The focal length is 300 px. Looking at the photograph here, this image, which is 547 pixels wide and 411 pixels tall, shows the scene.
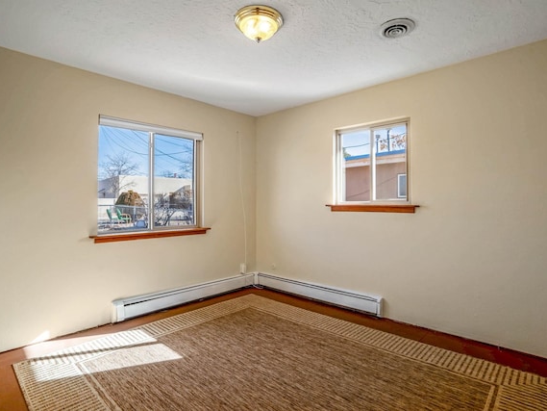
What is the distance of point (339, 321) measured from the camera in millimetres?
3004

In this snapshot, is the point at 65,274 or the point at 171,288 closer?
the point at 65,274

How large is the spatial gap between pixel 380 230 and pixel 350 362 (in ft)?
4.57

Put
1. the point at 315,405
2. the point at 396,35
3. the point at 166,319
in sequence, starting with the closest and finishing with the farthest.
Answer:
the point at 315,405
the point at 396,35
the point at 166,319

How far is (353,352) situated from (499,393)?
36.8 inches

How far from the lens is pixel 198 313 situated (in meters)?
3.24

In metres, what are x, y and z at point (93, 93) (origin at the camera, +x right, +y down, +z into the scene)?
(-1.69, -1.05, 2.92)

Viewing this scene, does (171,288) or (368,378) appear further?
(171,288)

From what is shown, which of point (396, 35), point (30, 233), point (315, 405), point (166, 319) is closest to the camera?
point (315, 405)

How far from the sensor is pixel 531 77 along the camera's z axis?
2298 mm

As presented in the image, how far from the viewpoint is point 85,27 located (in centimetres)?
217

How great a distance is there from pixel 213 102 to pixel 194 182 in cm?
102

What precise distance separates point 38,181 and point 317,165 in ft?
9.04

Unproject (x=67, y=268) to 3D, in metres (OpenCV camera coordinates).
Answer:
(-1.84, 0.56, 2.79)

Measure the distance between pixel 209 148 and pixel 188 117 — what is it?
17.1 inches

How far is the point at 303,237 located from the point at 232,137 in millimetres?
1646

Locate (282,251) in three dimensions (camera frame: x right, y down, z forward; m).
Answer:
(0.12, 0.62, 4.13)

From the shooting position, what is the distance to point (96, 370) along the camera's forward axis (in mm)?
2159

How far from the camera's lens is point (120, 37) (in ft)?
7.49

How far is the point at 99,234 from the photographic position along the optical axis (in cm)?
303

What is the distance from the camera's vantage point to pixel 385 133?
3.21 meters

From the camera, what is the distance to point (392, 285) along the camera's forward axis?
3.06m

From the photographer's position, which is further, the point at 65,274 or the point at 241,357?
the point at 65,274
